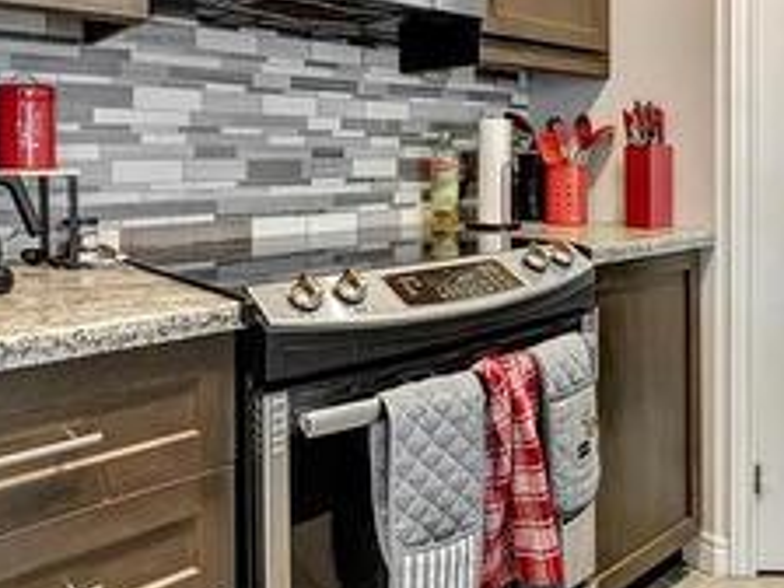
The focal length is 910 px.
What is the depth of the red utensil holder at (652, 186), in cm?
251.8
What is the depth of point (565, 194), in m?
2.580
